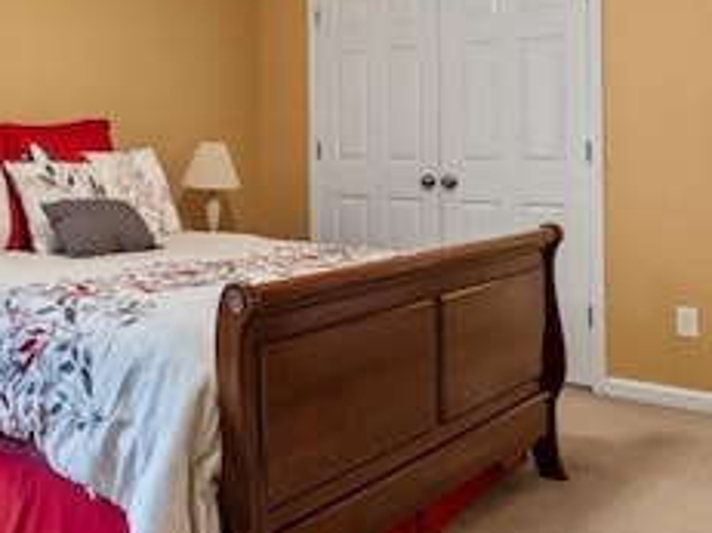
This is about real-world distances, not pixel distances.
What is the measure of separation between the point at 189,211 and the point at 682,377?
101 inches

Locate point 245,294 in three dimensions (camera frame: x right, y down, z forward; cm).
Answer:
(-24, 5, 198)

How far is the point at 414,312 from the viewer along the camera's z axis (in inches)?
105

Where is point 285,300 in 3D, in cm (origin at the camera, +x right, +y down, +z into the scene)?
(-17, 7, 213)

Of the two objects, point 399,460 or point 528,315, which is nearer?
point 399,460

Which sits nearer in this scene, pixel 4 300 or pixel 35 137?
pixel 4 300

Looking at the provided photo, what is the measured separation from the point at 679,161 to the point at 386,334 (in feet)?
7.29

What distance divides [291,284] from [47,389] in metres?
0.69

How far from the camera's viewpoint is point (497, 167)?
4698 millimetres

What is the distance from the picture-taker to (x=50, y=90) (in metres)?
4.23

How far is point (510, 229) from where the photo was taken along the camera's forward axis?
4686mm

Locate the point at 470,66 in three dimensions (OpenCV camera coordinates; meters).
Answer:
(0.57, -1.03, 4.69)

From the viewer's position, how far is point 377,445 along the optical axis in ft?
8.31

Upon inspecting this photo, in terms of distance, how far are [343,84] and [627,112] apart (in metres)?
1.57

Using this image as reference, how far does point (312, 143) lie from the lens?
531 centimetres

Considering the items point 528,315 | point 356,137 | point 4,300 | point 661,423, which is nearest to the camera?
point 4,300

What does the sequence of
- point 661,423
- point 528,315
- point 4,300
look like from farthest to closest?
point 661,423 > point 528,315 > point 4,300

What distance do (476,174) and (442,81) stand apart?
1.67ft

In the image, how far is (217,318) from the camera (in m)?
2.03

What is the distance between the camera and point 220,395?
6.70 feet

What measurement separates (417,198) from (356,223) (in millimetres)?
416

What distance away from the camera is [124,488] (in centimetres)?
213
